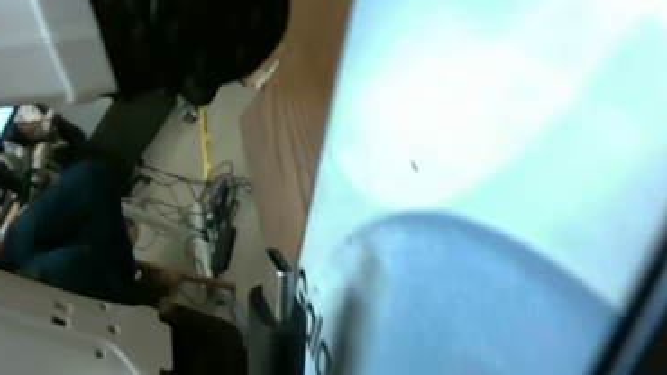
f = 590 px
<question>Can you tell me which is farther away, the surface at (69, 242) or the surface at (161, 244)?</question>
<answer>The surface at (161, 244) is more distant.</answer>
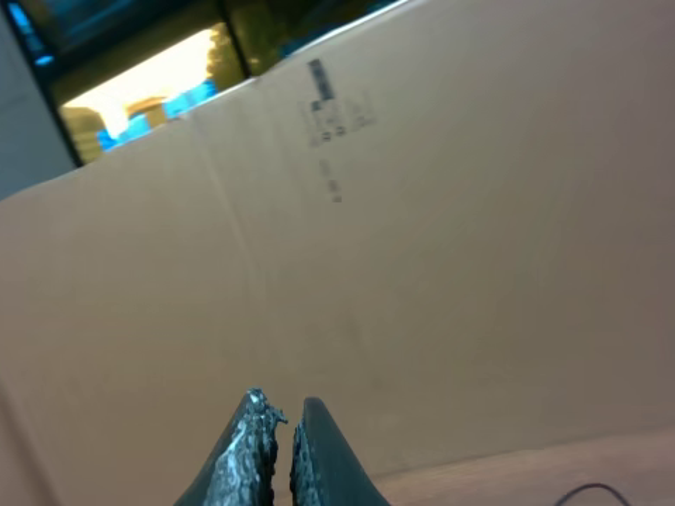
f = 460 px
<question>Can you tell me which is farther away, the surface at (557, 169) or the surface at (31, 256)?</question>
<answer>The surface at (31, 256) is more distant.</answer>
